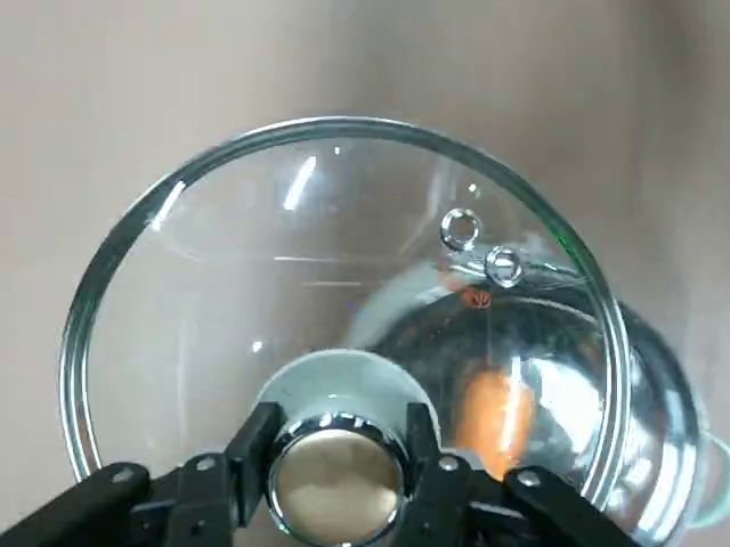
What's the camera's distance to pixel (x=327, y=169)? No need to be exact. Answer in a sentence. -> From the lens, pixel (x=327, y=169) is about 19 cm away.
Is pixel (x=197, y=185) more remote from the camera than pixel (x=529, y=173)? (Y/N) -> N.
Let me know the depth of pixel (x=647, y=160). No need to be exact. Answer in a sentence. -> The z-distance from the camera to pixel (x=647, y=160) is 38 cm.
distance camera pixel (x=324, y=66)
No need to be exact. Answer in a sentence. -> Pixel (x=324, y=66) appears at a camera distance of 37 cm.
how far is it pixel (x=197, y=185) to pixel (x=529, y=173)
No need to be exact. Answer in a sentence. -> Taking depth into account, pixel (x=197, y=185) and pixel (x=529, y=173) are 29 cm apart.
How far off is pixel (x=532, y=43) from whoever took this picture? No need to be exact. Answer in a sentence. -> The z-distance from the camera to pixel (x=532, y=43) is 37 cm.
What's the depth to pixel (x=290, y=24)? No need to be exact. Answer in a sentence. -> The distance between the camera and pixel (x=290, y=24) comes out to 37 cm.
